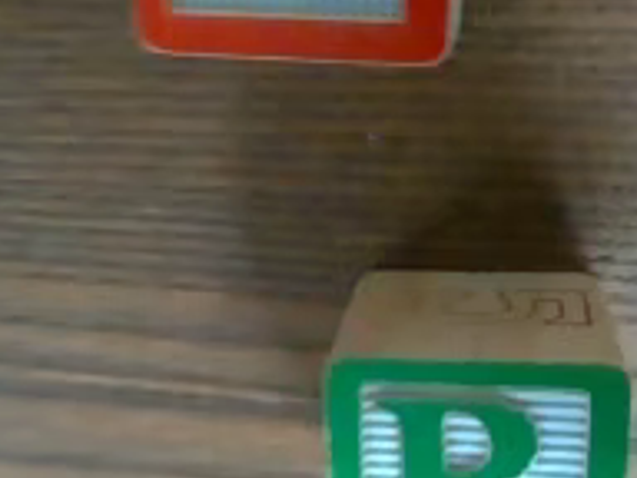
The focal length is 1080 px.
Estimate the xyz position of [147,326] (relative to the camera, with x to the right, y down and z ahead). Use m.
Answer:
(-0.024, 0.012, 0.147)

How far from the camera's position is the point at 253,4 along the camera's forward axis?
0.334 ft

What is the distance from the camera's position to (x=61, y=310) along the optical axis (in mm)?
148

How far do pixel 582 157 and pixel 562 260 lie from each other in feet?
0.043

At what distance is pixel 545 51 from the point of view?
129 millimetres

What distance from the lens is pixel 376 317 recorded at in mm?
123

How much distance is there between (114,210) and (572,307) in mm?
60

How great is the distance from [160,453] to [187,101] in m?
0.050

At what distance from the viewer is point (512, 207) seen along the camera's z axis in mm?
135

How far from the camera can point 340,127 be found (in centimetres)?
13.5

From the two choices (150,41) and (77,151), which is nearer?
(150,41)

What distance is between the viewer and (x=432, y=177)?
13.5 cm

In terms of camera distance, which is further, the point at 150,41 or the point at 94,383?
the point at 94,383

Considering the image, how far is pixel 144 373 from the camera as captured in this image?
14.9 cm

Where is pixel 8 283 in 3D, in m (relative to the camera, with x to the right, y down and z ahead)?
(-0.043, 0.006, 0.148)

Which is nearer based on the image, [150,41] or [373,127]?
[150,41]

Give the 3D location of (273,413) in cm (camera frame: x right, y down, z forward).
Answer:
(-0.6, 2.4, 14.7)

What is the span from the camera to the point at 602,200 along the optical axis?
13.3cm

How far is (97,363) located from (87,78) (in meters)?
0.040

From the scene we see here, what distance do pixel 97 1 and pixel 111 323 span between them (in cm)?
4.3

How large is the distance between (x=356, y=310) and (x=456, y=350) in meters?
0.019
